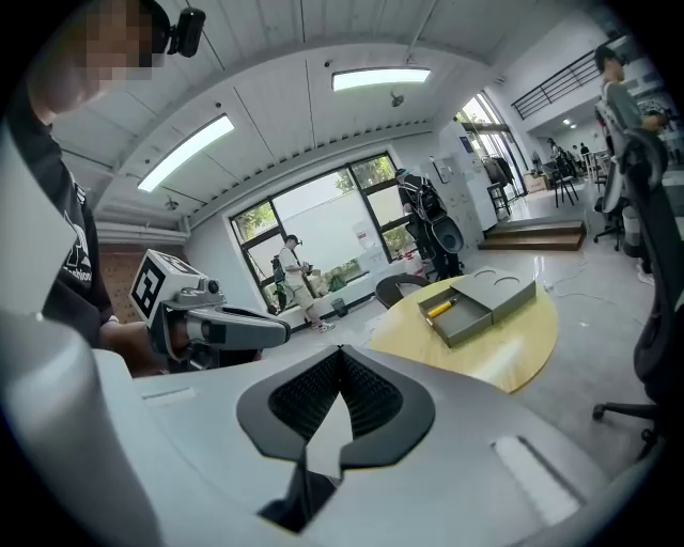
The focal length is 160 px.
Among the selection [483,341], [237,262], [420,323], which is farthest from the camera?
[237,262]

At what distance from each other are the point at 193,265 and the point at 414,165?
476.1 centimetres

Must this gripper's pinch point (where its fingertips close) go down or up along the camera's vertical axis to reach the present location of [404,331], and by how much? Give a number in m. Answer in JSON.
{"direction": "down", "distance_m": 0.161}

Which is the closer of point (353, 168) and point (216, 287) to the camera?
point (216, 287)

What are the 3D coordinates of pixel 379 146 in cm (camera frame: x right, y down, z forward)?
(71.5, -235.6, 264.1)

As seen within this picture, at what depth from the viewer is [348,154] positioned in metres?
2.595

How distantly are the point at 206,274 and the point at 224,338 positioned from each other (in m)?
3.481

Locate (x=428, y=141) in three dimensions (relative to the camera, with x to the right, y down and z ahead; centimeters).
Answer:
(181.8, -272.6, 268.2)

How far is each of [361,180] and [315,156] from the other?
986 mm

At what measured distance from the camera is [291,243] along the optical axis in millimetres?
2495

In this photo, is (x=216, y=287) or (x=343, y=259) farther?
(x=343, y=259)

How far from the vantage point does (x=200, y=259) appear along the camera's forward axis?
8.280ft

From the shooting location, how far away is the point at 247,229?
2.846 metres

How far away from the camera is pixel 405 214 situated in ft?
9.991

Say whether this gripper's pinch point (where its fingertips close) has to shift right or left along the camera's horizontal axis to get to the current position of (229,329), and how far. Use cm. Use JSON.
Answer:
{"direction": "left", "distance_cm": 9.6}

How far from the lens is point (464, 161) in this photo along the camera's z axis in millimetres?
2765

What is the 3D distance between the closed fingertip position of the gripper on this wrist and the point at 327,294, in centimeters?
274.2

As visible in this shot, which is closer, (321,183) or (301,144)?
(301,144)

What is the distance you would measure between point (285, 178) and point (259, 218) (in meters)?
0.912

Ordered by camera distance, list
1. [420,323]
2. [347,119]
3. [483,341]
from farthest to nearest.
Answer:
[347,119], [420,323], [483,341]

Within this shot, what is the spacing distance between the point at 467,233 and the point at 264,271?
3.905 metres

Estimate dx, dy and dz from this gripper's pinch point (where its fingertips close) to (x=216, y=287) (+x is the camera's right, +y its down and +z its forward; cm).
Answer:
(-15.9, -2.8, 7.4)

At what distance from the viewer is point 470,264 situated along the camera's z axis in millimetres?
2185

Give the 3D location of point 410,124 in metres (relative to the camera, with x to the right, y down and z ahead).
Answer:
(1.408, -2.996, 2.530)

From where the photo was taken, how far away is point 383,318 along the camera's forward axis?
0.656m

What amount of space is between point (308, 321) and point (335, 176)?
2.750 m

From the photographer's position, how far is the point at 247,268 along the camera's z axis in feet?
9.156
